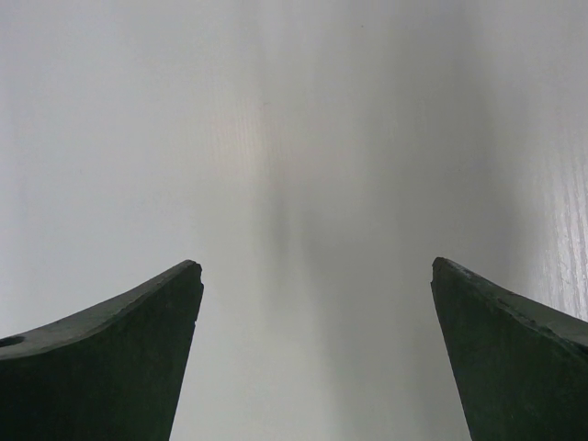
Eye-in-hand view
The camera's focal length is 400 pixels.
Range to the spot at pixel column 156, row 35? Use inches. 12.0 in
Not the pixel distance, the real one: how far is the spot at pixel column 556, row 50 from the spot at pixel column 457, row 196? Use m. 0.080 m
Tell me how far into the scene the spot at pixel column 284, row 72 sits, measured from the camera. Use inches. 9.8 in
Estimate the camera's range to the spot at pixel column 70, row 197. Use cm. 36.4 cm
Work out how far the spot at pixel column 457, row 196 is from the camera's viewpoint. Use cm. 20.0 cm
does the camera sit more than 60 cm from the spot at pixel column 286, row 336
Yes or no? No
